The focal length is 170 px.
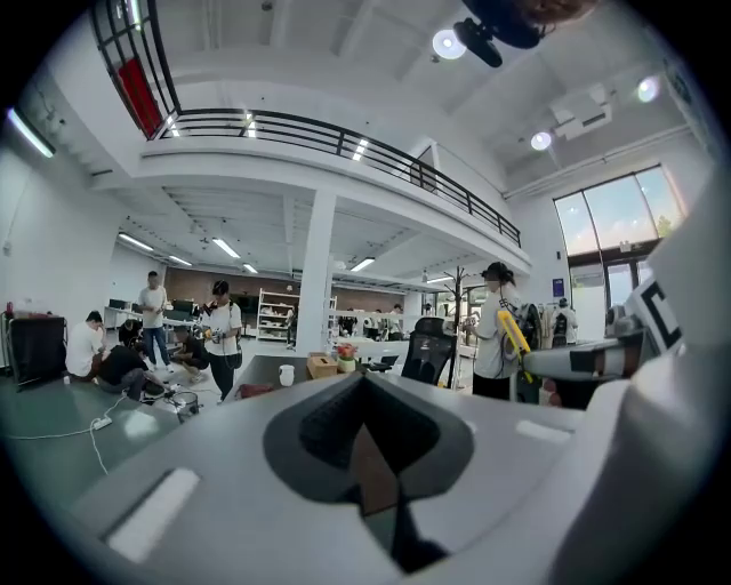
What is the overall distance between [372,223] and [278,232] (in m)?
1.796

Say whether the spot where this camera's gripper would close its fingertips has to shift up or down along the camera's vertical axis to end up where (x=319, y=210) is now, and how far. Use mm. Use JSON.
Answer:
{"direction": "up", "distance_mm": 816}

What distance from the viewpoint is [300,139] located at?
5.719 ft

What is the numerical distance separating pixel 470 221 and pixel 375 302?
13.346ft

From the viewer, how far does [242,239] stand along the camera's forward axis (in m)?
3.272

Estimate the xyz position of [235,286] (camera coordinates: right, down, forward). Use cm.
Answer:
(-414.0, -16.4, 485.2)

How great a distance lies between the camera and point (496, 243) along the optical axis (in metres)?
2.720

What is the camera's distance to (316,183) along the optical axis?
4.958 ft

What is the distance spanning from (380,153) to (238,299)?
561.4cm

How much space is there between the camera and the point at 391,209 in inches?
71.33

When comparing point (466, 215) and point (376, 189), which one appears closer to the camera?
point (376, 189)

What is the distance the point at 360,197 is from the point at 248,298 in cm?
512.8

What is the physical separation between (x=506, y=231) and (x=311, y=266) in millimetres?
4876

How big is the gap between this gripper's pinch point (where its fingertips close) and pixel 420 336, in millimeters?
1559

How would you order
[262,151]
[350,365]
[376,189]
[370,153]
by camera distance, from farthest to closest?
[370,153], [376,189], [262,151], [350,365]

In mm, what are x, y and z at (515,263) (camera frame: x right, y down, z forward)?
(3374, -619, 3052)

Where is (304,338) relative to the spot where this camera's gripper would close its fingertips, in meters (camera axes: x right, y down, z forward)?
(-0.513, 0.355, 1.294)

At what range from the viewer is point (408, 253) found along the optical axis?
12.332ft

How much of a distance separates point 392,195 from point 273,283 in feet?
15.997

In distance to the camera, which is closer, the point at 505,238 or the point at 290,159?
the point at 290,159

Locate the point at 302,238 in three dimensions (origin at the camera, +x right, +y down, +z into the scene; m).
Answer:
(-1.236, -1.075, 3.290)

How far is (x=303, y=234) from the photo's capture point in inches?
123.31

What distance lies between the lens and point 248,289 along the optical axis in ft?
16.478

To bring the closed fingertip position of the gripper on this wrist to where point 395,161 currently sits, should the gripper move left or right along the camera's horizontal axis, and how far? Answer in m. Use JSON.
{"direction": "right", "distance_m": 0.471}

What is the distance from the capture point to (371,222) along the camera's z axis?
255.1 cm

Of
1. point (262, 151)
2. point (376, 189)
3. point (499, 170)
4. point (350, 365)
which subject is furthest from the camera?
point (499, 170)
